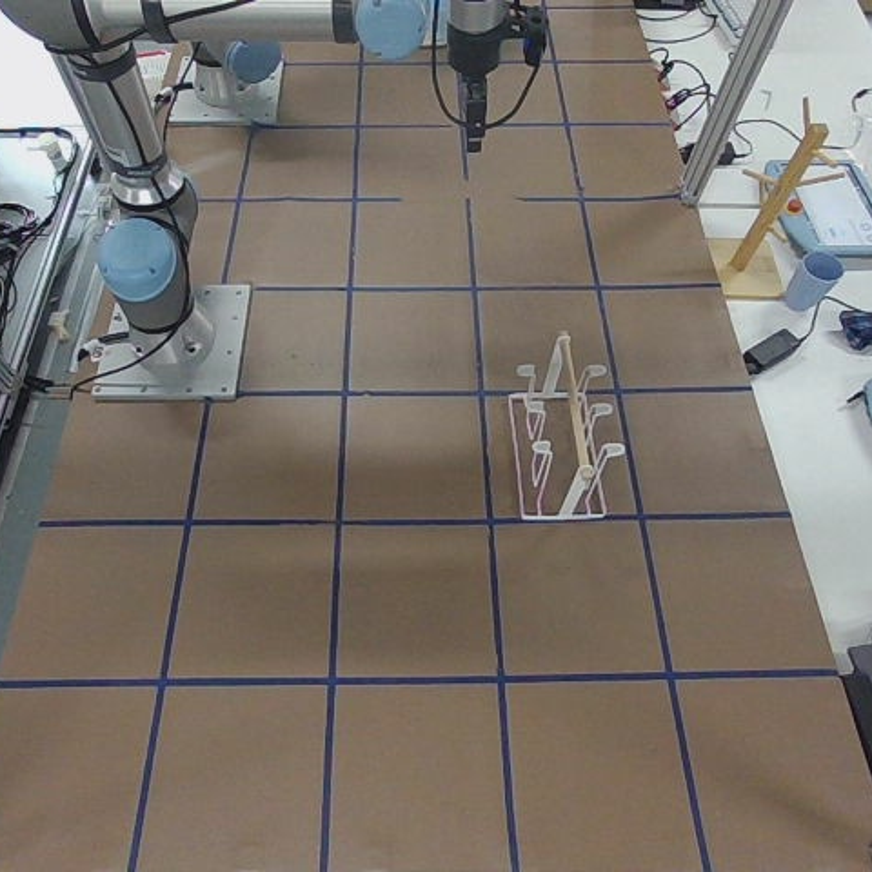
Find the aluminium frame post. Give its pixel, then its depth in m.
(743, 75), 1.153 m
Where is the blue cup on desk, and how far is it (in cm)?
(816, 273), 130.4 cm
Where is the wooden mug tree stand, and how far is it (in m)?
(754, 264), 1.403 m
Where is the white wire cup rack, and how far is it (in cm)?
(560, 460), 111.0 cm
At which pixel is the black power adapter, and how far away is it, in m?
(769, 351), 1.284 m
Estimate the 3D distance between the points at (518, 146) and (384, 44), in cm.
87.0
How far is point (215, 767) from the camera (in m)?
0.892
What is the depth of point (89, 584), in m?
1.016
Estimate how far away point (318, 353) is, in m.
1.225
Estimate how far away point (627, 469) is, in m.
1.104
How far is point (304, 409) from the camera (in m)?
1.168
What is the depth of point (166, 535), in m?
1.056
